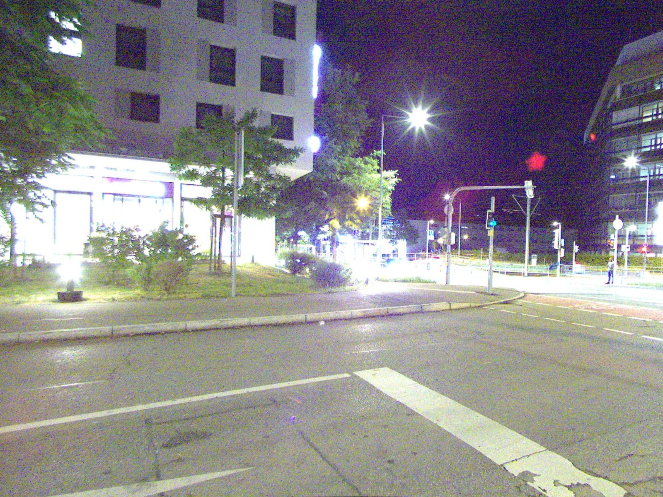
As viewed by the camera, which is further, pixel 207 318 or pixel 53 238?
pixel 53 238

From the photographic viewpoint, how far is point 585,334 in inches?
277

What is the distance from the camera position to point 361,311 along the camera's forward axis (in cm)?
883

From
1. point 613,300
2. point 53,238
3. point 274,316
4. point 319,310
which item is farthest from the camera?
point 53,238

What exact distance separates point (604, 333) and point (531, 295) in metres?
6.37

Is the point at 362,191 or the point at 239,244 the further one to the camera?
the point at 362,191

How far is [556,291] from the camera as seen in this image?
15255mm

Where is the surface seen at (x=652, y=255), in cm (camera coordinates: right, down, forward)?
(3873, 81, 4671)

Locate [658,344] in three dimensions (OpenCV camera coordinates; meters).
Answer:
(5.36, 1.51, 6.32)

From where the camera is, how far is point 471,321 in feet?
27.0

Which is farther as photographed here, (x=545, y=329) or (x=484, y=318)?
(x=484, y=318)

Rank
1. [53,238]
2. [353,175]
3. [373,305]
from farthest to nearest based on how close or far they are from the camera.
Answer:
[353,175] > [53,238] > [373,305]

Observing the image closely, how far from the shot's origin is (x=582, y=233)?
76.8m

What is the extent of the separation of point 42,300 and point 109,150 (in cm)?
1003

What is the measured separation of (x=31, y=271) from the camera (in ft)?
40.7

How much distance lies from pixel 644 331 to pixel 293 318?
265 inches

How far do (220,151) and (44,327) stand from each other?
9863 millimetres

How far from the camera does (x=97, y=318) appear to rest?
271 inches

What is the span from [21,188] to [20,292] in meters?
2.15

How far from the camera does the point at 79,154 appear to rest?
16.8 meters

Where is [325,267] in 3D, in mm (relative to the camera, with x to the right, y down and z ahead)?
(-176, 561, 12415)

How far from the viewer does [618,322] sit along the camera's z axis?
27.6 ft

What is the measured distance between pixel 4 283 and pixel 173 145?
6153 millimetres
